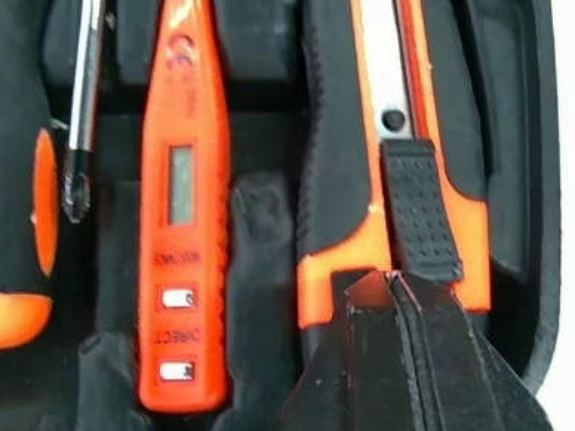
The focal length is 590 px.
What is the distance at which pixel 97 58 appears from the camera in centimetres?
13.2

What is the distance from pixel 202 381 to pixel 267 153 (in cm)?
5.5

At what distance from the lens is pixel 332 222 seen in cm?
11.2

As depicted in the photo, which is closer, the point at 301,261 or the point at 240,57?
the point at 301,261

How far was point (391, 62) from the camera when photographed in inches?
4.93

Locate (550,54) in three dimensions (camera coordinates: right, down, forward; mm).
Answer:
(55, -34, 122)

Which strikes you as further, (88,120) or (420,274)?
(88,120)

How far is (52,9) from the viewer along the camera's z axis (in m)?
0.136

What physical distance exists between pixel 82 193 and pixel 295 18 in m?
0.059

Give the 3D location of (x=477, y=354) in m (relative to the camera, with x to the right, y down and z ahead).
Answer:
(0.023, 0.017, 0.067)

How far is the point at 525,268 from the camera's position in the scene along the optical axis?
0.115m

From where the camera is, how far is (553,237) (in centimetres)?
11.2

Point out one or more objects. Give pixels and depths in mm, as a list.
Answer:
- slider [409,202]: 112 mm
- thin orange tester screwdriver [181,202]: 123 mm

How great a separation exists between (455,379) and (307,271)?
1.93 inches

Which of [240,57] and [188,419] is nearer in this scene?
[188,419]

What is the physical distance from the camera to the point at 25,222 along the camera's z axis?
121 millimetres

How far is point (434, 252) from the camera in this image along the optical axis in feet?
0.355

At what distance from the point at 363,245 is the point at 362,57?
4.0 centimetres
